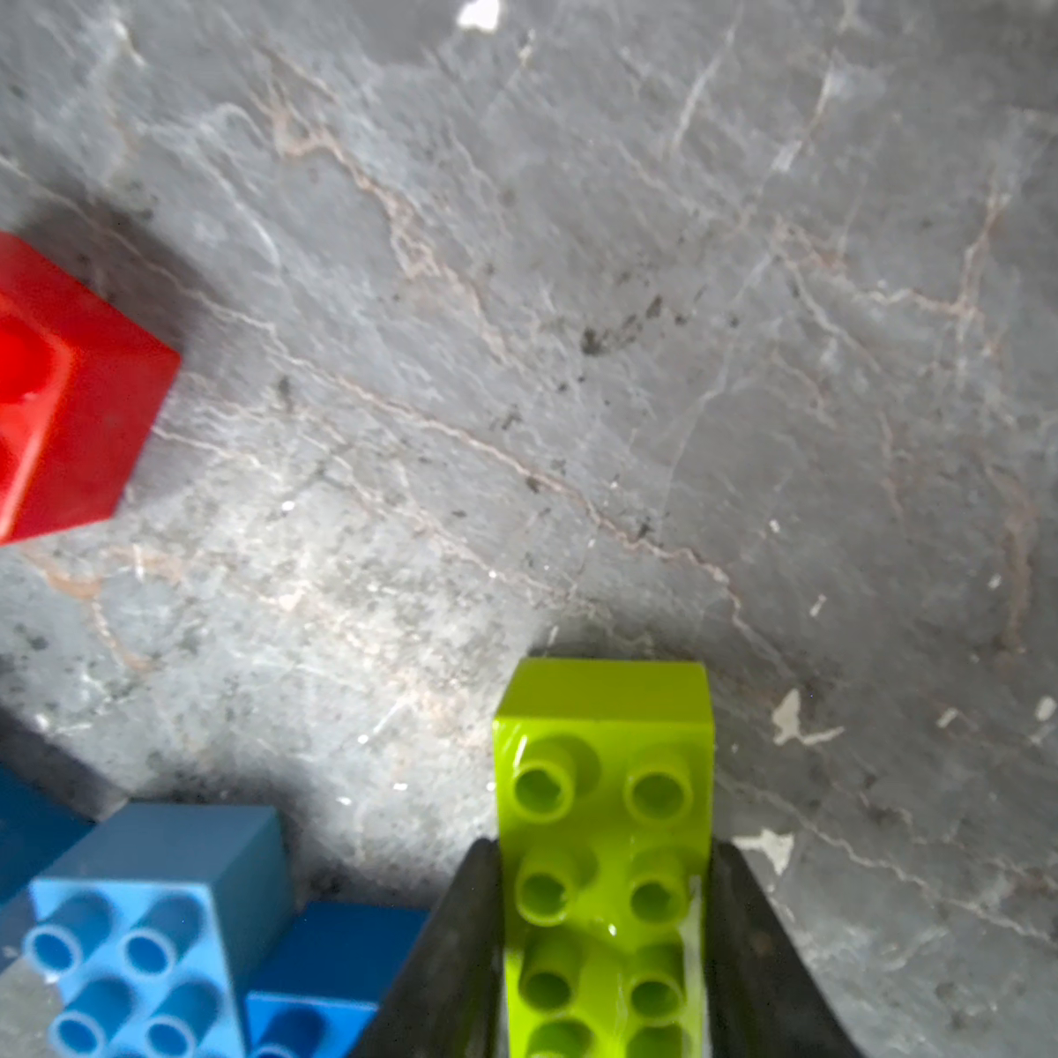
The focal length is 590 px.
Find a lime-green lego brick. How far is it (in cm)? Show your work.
Position in the image: (601, 729)
Opposite edges: (503, 858), (708, 858)
Size in the image = 708 - 503 = 205 px
True size ~ 3.0 cm
Distance from the camera = focal length * true size / size in the image = 590 * 3.0 / 205 = 8.6 cm
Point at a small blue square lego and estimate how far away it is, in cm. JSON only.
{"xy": [166, 901], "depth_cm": 9.8}
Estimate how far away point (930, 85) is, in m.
0.08
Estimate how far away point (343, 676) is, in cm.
10.7
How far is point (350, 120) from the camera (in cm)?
8.7
